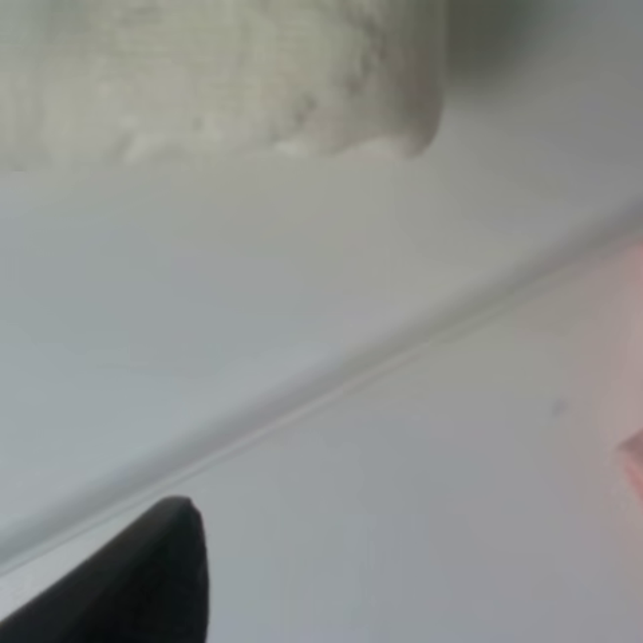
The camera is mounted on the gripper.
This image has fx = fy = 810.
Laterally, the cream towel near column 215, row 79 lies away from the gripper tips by 34 mm left.
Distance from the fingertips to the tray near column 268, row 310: 95 mm.
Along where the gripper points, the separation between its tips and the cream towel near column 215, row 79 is 18 mm.
